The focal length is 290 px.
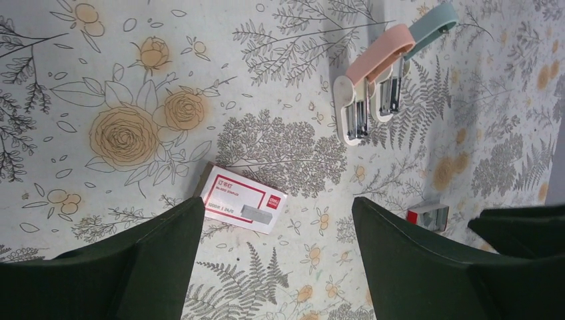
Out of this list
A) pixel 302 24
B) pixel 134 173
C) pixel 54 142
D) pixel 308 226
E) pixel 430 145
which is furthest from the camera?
pixel 430 145

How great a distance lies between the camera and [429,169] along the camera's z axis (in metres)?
0.355

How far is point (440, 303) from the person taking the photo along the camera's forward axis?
0.068m

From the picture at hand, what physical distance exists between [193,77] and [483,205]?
473mm

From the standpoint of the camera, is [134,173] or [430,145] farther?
[430,145]

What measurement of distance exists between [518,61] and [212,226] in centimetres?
48.4

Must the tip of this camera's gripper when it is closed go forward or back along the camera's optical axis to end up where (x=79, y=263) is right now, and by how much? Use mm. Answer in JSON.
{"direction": "back", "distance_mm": 90}

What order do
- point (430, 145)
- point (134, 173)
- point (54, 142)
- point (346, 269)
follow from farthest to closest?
point (430, 145)
point (346, 269)
point (134, 173)
point (54, 142)

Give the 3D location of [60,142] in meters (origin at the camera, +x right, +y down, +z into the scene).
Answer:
(-0.130, -0.012, 0.165)

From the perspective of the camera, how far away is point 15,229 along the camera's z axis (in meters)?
0.163

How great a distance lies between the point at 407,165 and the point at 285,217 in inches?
6.57

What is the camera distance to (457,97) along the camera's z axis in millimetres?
356

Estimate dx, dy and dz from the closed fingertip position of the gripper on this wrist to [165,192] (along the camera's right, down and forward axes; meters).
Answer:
(-0.081, 0.002, 0.052)

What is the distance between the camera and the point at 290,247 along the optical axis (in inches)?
10.56

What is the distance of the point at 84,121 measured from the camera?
169mm

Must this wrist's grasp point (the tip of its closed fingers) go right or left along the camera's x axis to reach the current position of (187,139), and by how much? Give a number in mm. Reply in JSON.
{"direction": "left", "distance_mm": 66}

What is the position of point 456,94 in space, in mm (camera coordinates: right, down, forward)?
(214, -85, 353)

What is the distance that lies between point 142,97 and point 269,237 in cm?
15.1

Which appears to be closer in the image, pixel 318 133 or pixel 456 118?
pixel 318 133

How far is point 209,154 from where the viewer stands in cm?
21.2

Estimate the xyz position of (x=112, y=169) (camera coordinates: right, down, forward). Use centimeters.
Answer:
(-10.9, 0.4, 18.2)

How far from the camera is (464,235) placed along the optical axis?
438 mm

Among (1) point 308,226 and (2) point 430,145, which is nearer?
(1) point 308,226

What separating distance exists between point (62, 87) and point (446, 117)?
0.380m

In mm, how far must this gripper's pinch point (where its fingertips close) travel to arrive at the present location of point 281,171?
97

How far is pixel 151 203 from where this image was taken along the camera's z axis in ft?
0.649

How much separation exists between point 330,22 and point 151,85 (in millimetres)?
153
